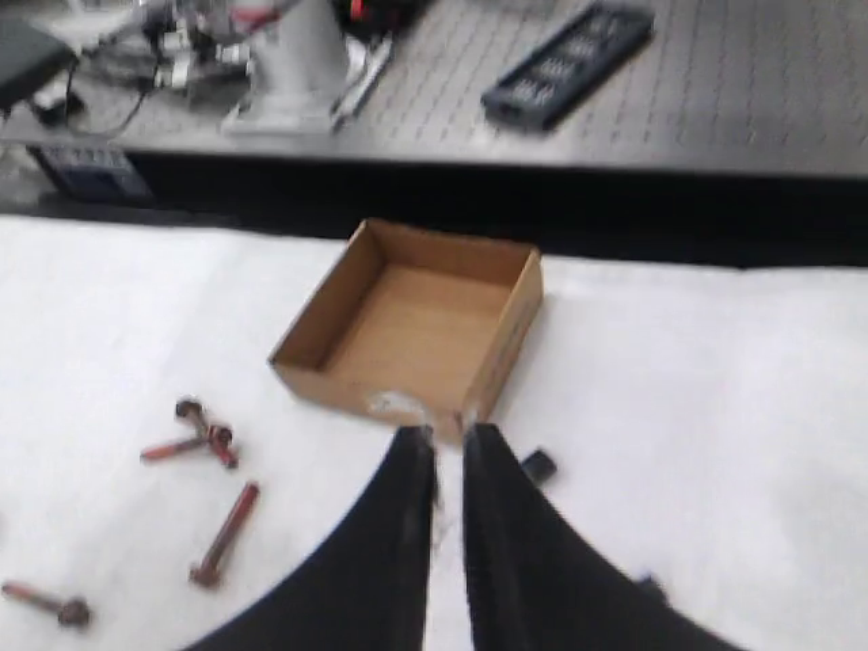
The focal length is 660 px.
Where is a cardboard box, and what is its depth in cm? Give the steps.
Location: (509, 327)
Edges: (313, 293), (519, 353)
Size in the image = √((519 - 313)² + (353 - 293)²) = 215 px
Actual size ≈ 16.0 cm
Distance from the camera = focal length · actual size / size in the image = 660 · 16.0 / 215 = 49.1 cm
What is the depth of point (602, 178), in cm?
52.6
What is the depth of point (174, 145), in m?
0.665
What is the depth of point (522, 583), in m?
0.071
